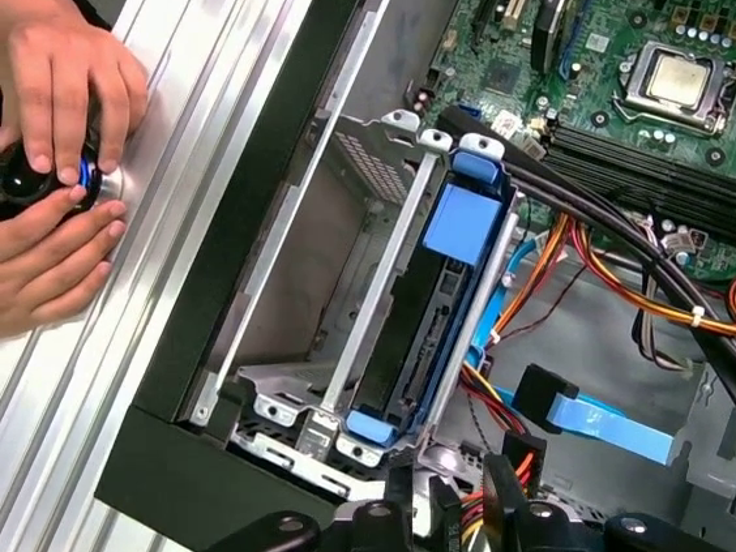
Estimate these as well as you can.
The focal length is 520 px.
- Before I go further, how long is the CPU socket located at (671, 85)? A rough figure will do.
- Somewhere around 7 cm.
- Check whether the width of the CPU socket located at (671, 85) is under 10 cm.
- yes
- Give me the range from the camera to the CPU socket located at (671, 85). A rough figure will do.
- Roughly 33 cm.
